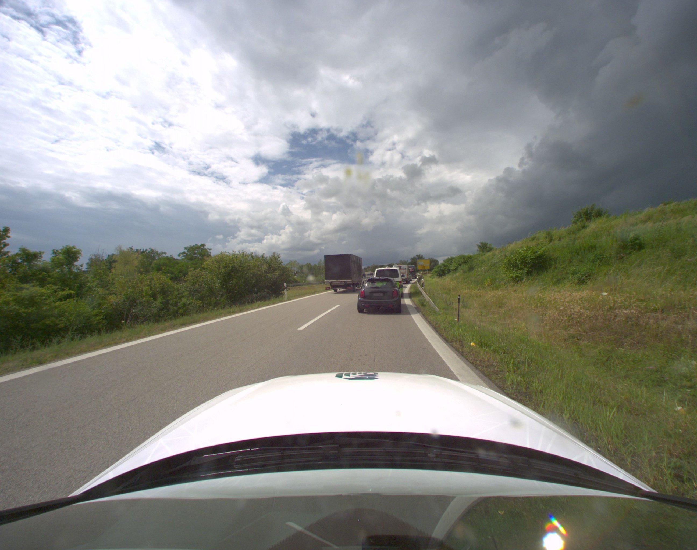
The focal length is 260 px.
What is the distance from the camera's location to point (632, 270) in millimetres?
10348

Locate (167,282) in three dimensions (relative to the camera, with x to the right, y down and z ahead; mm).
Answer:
(-11495, 582, 16141)

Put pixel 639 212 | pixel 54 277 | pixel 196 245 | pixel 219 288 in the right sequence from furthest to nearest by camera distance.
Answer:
1. pixel 196 245
2. pixel 639 212
3. pixel 219 288
4. pixel 54 277

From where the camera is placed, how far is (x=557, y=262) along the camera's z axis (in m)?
16.2

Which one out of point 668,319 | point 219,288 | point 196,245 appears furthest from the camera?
point 196,245

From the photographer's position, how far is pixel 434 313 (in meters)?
9.10

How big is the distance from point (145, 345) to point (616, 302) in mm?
11639

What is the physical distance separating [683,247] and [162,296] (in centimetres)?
2524

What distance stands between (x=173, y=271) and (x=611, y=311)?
64.0 m

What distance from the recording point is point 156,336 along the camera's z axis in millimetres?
6963

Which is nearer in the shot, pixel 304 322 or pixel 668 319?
pixel 668 319

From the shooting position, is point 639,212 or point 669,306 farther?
point 639,212

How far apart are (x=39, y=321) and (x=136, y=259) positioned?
65.8 metres

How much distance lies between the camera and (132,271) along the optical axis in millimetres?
54633

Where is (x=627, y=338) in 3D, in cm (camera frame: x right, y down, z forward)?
(560, 132, 533)

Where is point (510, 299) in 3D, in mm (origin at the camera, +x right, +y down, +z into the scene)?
(6256, 1029, 10400)

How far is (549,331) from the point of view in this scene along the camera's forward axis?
6.51m

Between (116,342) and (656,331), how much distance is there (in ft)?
38.2

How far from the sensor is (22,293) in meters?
9.27

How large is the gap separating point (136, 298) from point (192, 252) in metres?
56.5

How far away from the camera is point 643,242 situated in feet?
40.5

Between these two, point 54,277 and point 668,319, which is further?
point 54,277

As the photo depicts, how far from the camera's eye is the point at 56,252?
14.1 metres
